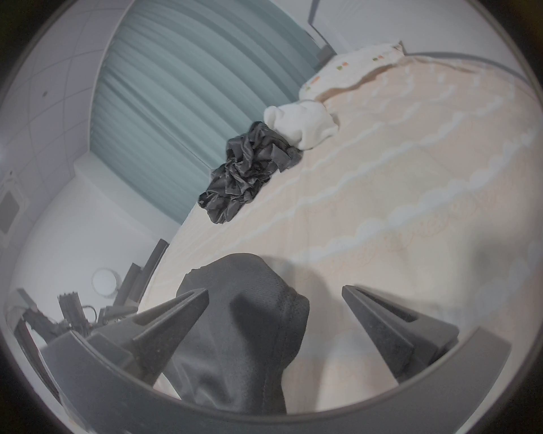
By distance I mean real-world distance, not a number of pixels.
Point <196, 212> and point <331, 316> sit about 1.160 m from each other.
The depth of point <254, 174> is 0.337 m.
Comparing point <138, 188> and point <359, 312>, the smaller distance from the camera belongs to point <359, 312>.
Seen from the camera, point <196, 212> lies further off than point <331, 316> by about 0.972 m.
Relative to point <300, 286>, point <343, 168> is further back by 0.052 m.
Measured in 3D, the distance from point <138, 188> to point <343, 168> is 3.159 m.
